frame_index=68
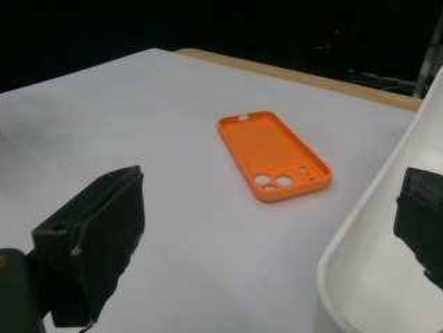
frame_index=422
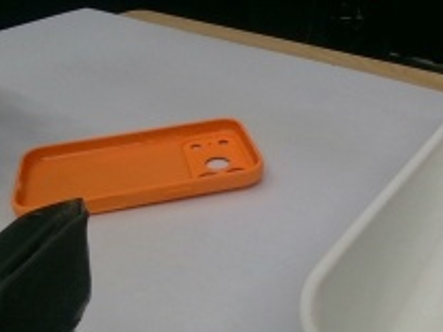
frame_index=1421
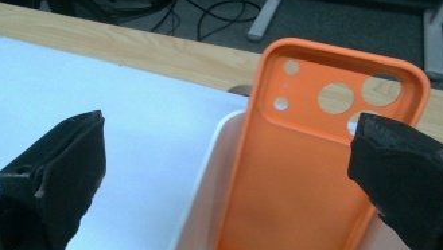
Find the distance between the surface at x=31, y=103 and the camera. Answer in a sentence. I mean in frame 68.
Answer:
By my estimate, the surface at x=31, y=103 is 466 mm from the camera.
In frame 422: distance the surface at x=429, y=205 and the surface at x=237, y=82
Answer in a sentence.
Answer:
The direct distance between the surface at x=429, y=205 and the surface at x=237, y=82 works out to 288 mm.
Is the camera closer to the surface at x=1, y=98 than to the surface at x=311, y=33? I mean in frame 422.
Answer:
yep
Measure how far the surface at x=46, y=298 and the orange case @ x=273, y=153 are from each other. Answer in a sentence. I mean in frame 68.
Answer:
distance from the surface at x=46, y=298 to the orange case @ x=273, y=153 is roughly 271 mm
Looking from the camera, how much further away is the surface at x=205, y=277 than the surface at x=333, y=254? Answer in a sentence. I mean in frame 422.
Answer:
Behind the surface at x=333, y=254, at a greater camera distance, sits the surface at x=205, y=277, by 124 mm.
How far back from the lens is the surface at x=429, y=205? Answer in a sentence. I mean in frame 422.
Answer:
Along the camera's viewing axis, the surface at x=429, y=205 is 176 mm out.
